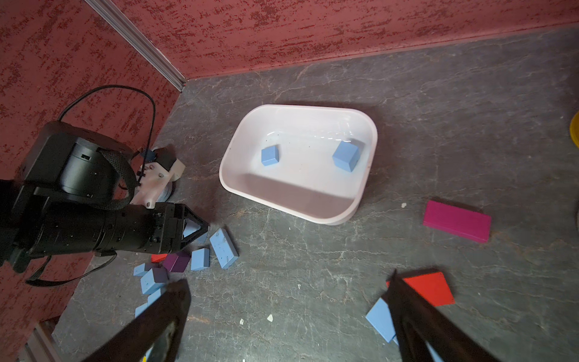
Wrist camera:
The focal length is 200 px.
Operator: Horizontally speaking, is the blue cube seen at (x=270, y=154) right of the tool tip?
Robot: No
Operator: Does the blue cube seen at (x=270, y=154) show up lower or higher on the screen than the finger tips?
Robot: Higher
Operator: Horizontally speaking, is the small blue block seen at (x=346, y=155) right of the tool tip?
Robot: Yes
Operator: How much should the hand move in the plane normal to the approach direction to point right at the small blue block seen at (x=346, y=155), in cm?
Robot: Right by 9.0 centimeters, down by 2.2 centimeters
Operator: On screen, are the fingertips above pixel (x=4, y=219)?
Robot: No
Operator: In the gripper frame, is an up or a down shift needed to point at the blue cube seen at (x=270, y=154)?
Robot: Down
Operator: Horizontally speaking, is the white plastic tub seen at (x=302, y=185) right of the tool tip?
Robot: Yes
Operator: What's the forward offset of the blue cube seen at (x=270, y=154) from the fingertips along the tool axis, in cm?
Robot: 30.3 centimeters
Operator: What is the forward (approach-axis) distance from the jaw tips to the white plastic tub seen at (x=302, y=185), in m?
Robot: 0.247 meters
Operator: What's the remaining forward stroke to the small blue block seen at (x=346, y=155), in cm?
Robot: 22.8 centimeters
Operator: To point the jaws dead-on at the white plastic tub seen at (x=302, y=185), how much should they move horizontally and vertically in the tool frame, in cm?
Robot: Right by 2.7 centimeters, down by 8.0 centimeters
